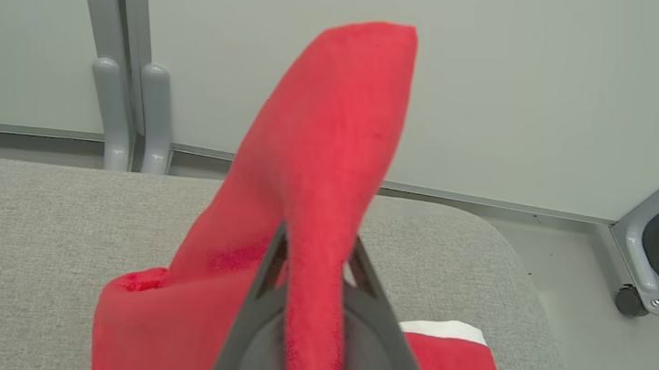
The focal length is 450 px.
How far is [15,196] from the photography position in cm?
34.2

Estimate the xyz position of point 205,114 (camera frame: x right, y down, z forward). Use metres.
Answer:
(-0.203, -0.117, 0.736)

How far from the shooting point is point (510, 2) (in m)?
0.602

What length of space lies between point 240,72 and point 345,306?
2.108 feet

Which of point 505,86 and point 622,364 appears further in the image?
point 622,364

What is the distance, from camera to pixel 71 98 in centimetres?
69.0

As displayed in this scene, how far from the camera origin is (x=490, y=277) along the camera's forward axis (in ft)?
1.380

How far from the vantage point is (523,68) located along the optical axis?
68.1cm

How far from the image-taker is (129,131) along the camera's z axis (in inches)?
29.35

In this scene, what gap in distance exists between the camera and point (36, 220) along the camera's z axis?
331mm

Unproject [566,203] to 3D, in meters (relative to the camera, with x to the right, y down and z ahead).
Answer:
(0.472, 0.038, 0.933)

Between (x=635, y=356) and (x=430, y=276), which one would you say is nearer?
(x=430, y=276)

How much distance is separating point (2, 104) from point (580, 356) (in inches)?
43.71

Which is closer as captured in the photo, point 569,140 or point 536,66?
point 536,66

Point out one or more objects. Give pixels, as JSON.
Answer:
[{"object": "garment", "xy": [344, 102]}]

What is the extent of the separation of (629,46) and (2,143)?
1026 millimetres

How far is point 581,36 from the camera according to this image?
0.642m

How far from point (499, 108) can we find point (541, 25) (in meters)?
0.145
